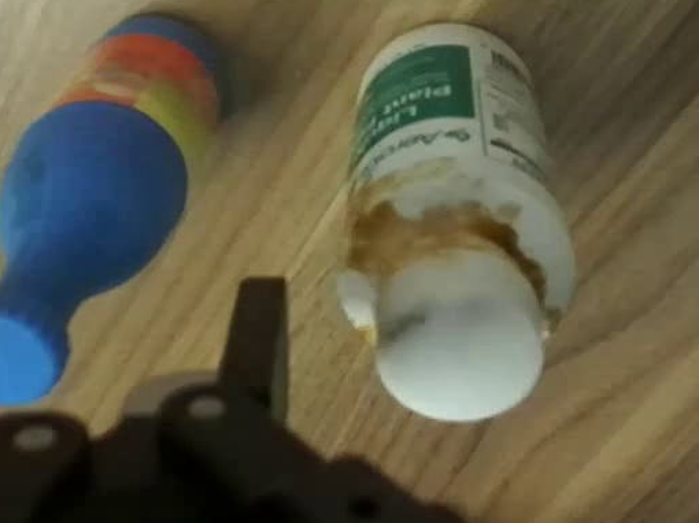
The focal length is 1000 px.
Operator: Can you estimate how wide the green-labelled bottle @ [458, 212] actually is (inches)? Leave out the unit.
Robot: 1.6
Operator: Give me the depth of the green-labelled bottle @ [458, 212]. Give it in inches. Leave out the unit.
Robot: 6.5
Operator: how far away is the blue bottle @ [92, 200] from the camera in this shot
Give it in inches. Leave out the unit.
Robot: 6.7
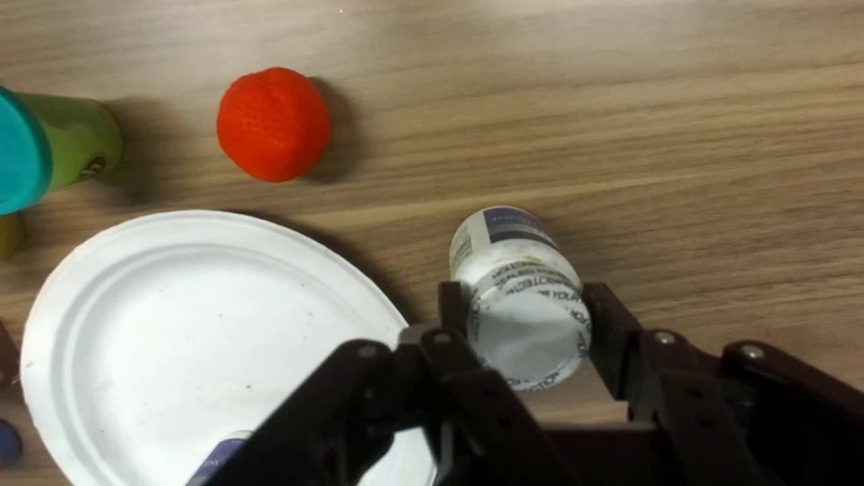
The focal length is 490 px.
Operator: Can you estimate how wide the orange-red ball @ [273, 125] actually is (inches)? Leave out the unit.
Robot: 1.7
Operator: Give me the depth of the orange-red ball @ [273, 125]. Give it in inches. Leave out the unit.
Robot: 7.2
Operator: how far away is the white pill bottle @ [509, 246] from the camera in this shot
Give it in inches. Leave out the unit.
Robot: 6.7
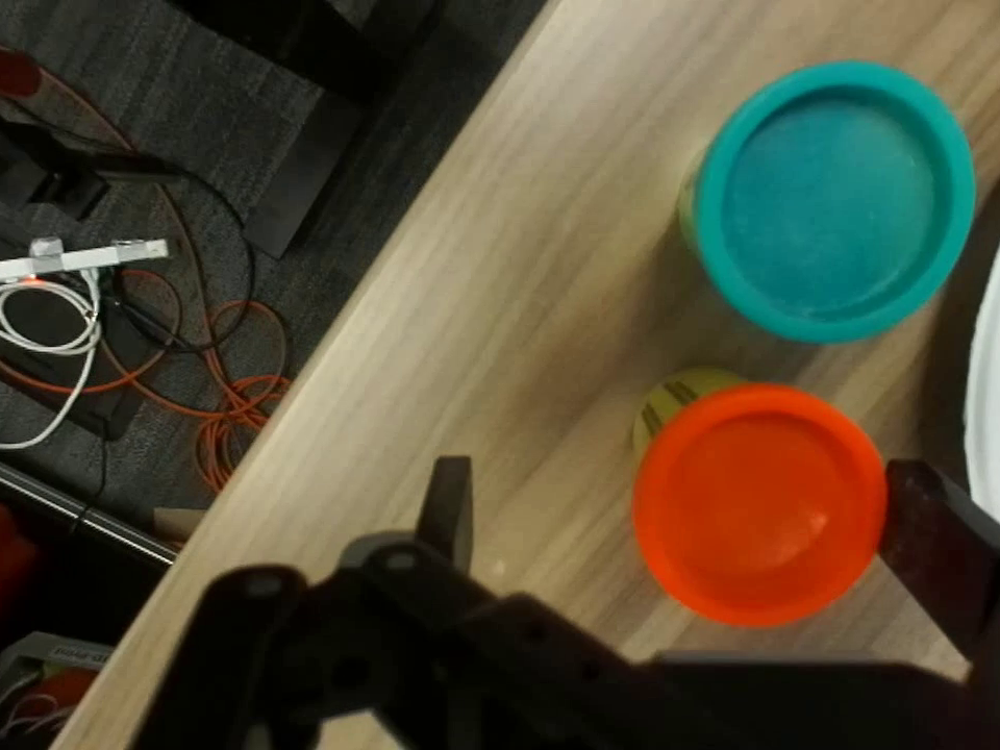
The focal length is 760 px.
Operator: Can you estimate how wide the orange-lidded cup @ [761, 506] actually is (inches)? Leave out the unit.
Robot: 2.0
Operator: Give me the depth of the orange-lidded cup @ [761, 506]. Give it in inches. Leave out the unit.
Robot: 6.2
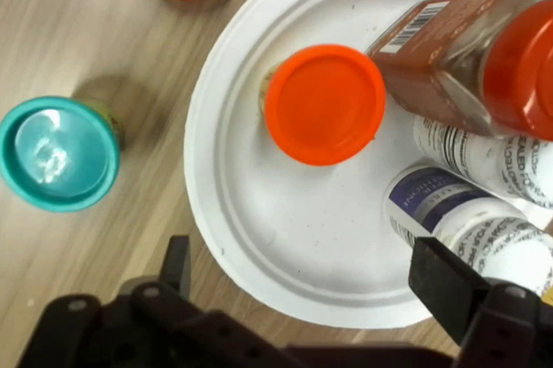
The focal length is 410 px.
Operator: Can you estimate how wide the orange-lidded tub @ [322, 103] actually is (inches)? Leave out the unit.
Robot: 2.0
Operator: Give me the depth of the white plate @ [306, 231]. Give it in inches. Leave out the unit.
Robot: 10.0
